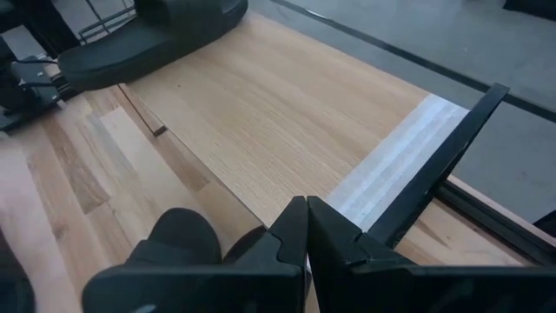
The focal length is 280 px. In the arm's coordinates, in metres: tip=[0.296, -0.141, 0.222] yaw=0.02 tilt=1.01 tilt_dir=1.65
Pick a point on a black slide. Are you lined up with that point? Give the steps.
Black slide: pixel (176, 25)
Going straight down, the gripper lands at: (308, 272)
Gap right in the image ~ -0.134 m
Gap up in the image ~ 0.261 m
Image right, in the arm's axes = (cos(yaw), sin(yaw)) = (cos(0.02), sin(0.02)) = (1.000, 0.020)
Image up, in the arm's axes = (-sin(yaw), cos(yaw)) = (-0.020, 1.000)
Move = gap right * image right + gap up * image up = -0.134 * (1.000, 0.020) + 0.261 * (-0.020, 1.000) = (-0.139, 0.258) m
Target = tip + move = (0.296, -0.141) + (-0.139, 0.258) = (0.157, 0.117) m
Length of the move = sqrt((-0.139)**2 + 0.258**2) = 0.293 m
Lined up (within 0.02 m)? 0.293 >= 0.02, so no
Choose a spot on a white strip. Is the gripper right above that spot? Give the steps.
White strip: pixel (366, 192)
Going straight down, the gripper lands at: (308, 272)
Gap right in the image ~ 0.046 m
Gap up in the image ~ 0.056 m
Image right, in the arm's axes = (cos(yaw), sin(yaw)) = (cos(0.02), sin(0.02)) = (1.000, 0.020)
Image up, in the arm's axes = (-sin(yaw), cos(yaw)) = (-0.020, 1.000)
Move = gap right * image right + gap up * image up = 0.046 * (1.000, 0.020) + 0.056 * (-0.020, 1.000) = (0.045, 0.057) m
Target = tip + move = (0.296, -0.141) + (0.045, 0.057) = (0.341, -0.084) m
Length of the move = sqrt(0.045**2 + 0.057**2) = 0.073 m
Lined up (within 0.02 m)? 0.073 >= 0.02, so no
